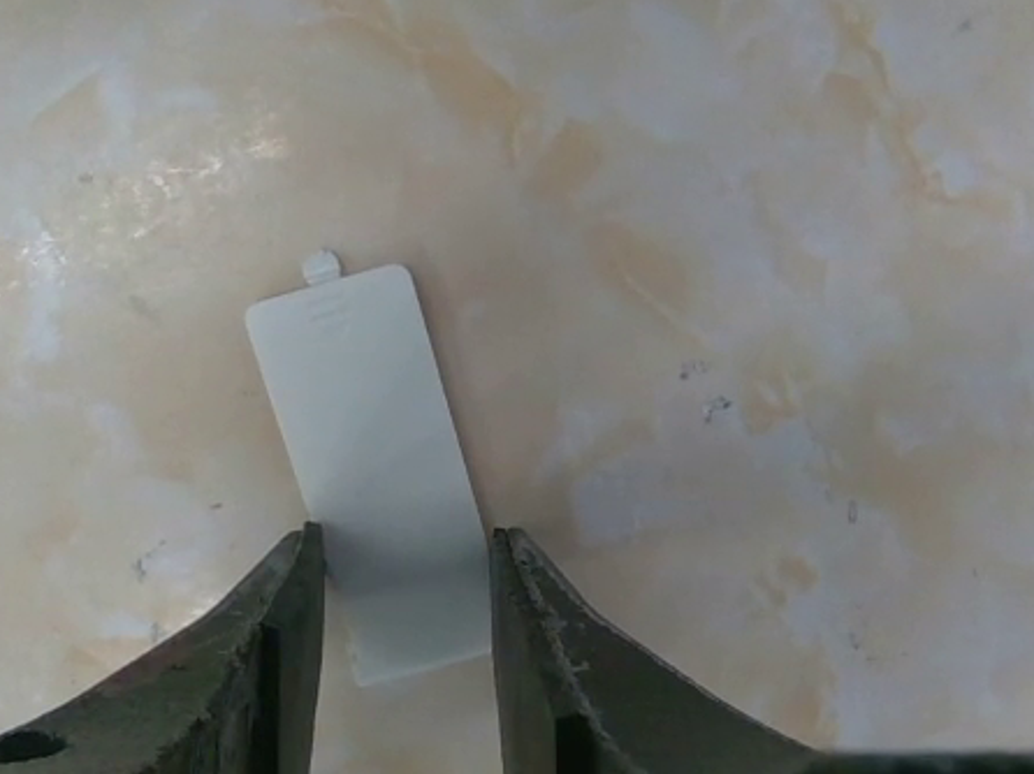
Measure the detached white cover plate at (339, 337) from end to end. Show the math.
Physical span ~ 6.5 cm
Opposite edges: (317, 258), (433, 666)
Apparent span = sqrt((433 - 317)**2 + (666 - 258)**2) = 424 px
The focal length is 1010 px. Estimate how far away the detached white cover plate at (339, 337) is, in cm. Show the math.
Depth = focal length * physical span / apparent span = 1010 * 6.5 / 424 = 15.5 cm
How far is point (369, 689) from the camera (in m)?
0.16
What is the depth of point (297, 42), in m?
0.13
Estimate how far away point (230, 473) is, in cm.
14.8
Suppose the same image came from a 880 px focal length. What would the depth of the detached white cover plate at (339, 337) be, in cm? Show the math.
Depth = focal length * physical span / apparent span = 880 * 6.5 / 424 = 13.5 cm
